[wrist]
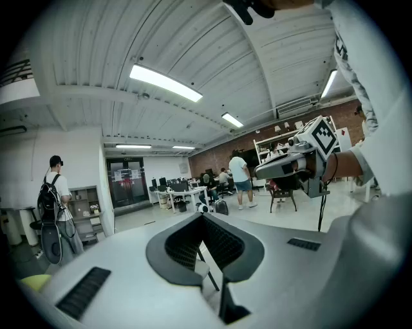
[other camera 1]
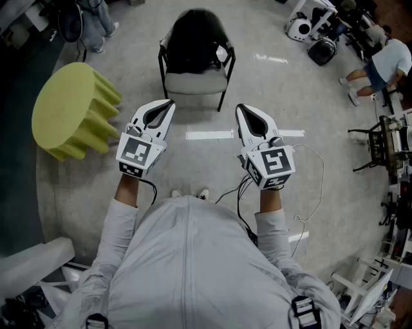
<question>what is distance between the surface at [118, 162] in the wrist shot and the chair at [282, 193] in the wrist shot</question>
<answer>A string stretched from the surface at [118, 162] in the wrist shot to the chair at [282, 193] in the wrist shot would measure 6.48 m.</answer>
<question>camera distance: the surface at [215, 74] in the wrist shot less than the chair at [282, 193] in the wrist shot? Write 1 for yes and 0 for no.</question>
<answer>1</answer>
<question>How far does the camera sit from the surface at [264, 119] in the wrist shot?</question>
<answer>In camera coordinates, the surface at [264, 119] in the wrist shot has a depth of 3.58 m.</answer>
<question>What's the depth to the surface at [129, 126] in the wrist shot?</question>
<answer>From the look of it, the surface at [129, 126] in the wrist shot is 2.34 m from the camera.</answer>
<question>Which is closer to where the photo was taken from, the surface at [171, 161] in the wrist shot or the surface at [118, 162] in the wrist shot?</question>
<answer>The nearer to the camera, of the surface at [171, 161] in the wrist shot and the surface at [118, 162] in the wrist shot, is the surface at [118, 162] in the wrist shot.</answer>
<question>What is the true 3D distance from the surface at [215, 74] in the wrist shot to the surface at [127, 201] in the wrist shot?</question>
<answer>The distance of the surface at [215, 74] in the wrist shot from the surface at [127, 201] in the wrist shot is about 5.77 m.</answer>
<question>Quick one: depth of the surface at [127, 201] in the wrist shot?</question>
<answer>From the lens, the surface at [127, 201] in the wrist shot is about 3.82 m away.</answer>
